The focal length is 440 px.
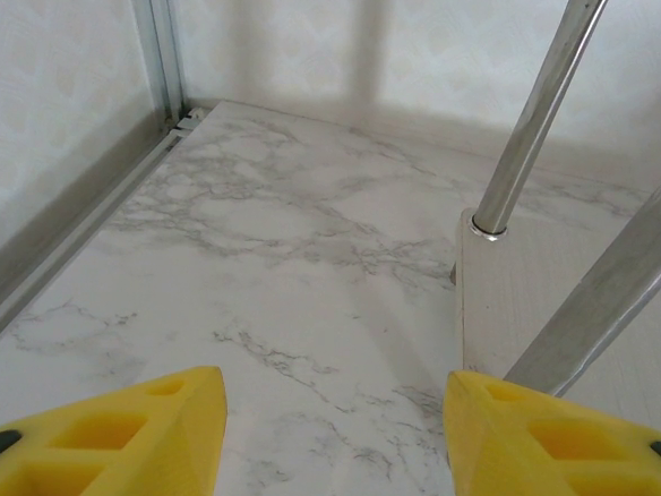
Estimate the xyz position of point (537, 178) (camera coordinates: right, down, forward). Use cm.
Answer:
(24.0, -8.1, 51.2)

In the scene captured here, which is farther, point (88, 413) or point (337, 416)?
point (337, 416)

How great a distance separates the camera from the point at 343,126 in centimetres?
55.7

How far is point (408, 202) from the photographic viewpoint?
18.25 inches

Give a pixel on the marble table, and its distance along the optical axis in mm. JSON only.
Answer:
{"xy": [289, 233], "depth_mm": 417}

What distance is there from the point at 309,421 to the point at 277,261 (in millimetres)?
147

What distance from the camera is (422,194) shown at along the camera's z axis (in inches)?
18.69

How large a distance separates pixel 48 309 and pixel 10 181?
5.24 inches

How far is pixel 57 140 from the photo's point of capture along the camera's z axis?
16.89 inches

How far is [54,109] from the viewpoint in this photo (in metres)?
0.42

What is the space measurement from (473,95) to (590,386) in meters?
0.34

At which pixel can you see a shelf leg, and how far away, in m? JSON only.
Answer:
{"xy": [532, 109], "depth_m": 0.276}

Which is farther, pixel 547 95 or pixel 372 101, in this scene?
pixel 372 101

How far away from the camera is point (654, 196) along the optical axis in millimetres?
137

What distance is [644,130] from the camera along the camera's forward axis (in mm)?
466

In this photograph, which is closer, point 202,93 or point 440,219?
point 440,219

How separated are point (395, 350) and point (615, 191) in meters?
0.36

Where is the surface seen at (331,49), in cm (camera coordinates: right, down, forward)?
(0.1, -22.2, 49.7)

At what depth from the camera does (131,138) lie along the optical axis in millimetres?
544
